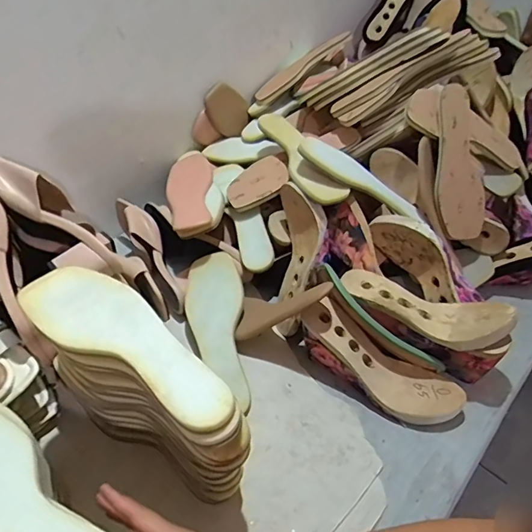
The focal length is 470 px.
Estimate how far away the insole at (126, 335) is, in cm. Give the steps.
Edge pixels: (29, 283), (234, 413)
Real span ≈ 22.3 cm
Span in the image = sqrt((234 - 29)^2 + (413 - 283)^2) = 243 px
Distance = focal length * real span / span in the image = 470 * 22.3 / 243 = 43.1 cm
